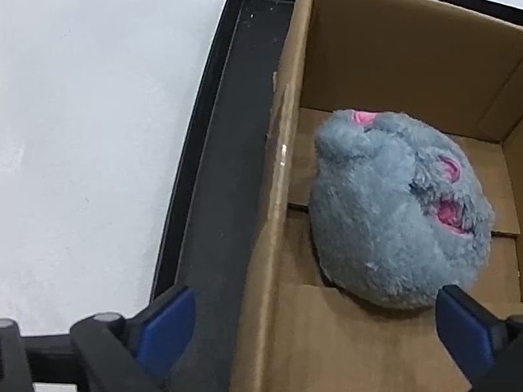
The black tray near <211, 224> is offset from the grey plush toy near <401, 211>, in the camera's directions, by 0.086 m to the left, 0.011 m down and 0.060 m forward.
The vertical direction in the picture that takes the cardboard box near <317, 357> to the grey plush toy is up.
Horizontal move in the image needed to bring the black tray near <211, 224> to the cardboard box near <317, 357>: right.
